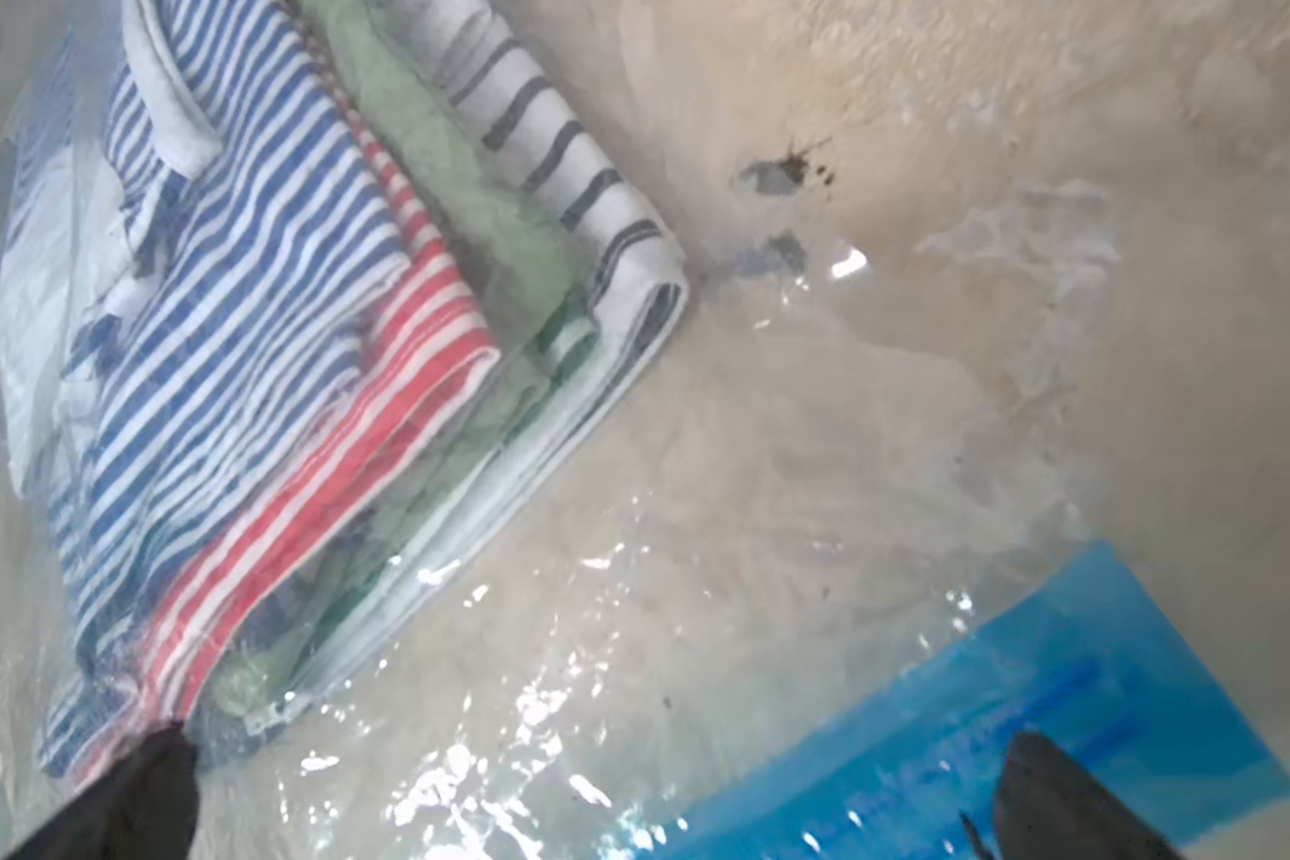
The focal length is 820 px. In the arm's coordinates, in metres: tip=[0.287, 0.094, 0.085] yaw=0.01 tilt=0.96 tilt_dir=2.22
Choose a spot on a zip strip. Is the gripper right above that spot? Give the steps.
Zip strip: pixel (859, 840)
Spot straight below the gripper: (843, 703)
Offset right in the image ≈ 0.006 m
Offset up in the image ≈ -0.017 m
Image right, in the arm's axes = (cos(yaw), sin(yaw)) = (cos(0.01), sin(0.01)) = (1.000, 0.010)
Image up, in the arm's axes = (-sin(yaw), cos(yaw)) = (-0.010, 1.000)
Move = offset right * image right + offset up * image up = 0.006 * (1.000, 0.010) + (-0.017) * (-0.010, 1.000) = (0.006, -0.017) m
Target = tip + move = (0.287, 0.094) + (0.006, -0.017) = (0.293, 0.077) m
Length of the move = sqrt(0.006^2 + (-0.017)^2) = 0.018 m
Lined up (within 0.02 m)? 0.018 < 0.02, so yes
